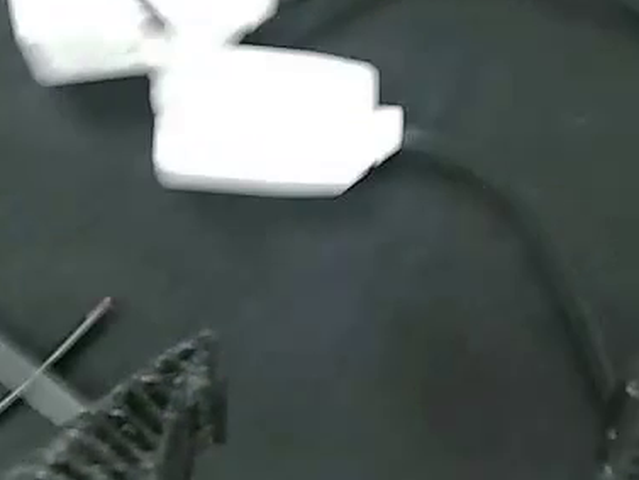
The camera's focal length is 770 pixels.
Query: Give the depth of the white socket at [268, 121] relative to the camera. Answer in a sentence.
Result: I'd estimate 181 millimetres.
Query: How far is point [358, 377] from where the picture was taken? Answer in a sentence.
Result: Its depth is about 198 millimetres.
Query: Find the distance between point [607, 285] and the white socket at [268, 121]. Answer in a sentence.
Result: It's about 101 millimetres.
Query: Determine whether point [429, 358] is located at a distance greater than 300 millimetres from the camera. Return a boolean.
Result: False
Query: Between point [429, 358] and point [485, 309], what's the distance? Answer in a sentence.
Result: I get 20 millimetres.
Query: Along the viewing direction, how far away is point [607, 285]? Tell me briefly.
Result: 209 millimetres.
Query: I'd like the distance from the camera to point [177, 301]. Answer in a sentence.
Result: It's roughly 193 millimetres from the lens.
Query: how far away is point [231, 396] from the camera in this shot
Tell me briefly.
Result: Roughly 194 millimetres.
